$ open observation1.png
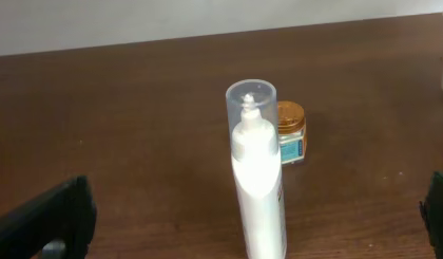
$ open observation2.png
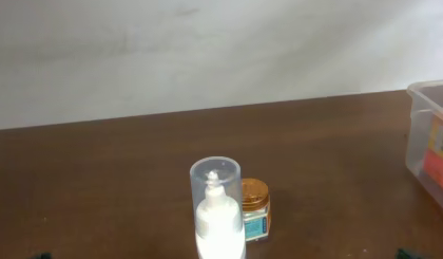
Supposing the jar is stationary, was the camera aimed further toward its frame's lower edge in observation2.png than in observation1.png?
no
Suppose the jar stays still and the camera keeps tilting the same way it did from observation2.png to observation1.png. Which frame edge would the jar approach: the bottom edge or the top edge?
the top edge
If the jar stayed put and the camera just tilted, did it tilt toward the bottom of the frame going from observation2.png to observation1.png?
yes
